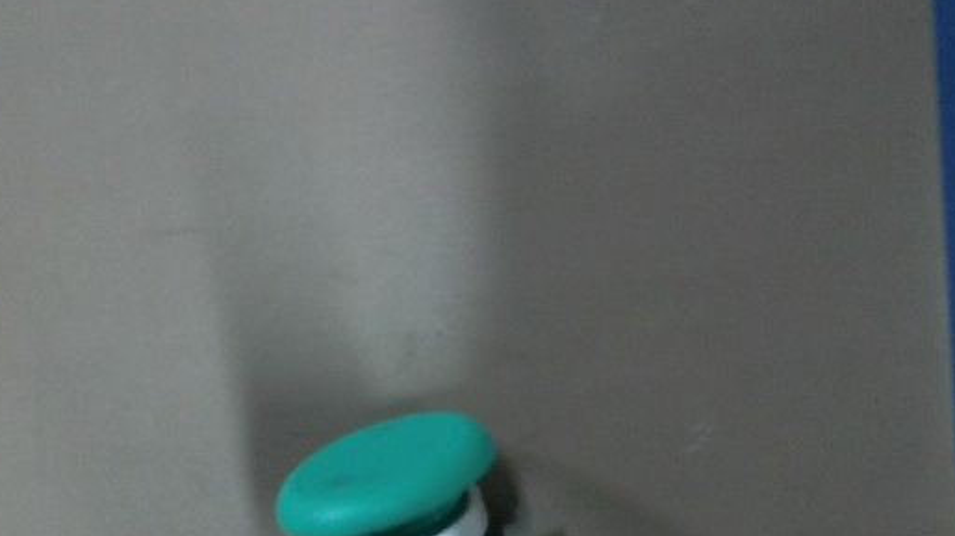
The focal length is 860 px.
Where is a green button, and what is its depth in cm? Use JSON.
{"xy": [395, 473], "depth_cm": 14.0}
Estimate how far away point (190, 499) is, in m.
0.172
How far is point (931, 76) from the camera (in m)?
0.149
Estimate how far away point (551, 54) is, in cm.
15.2
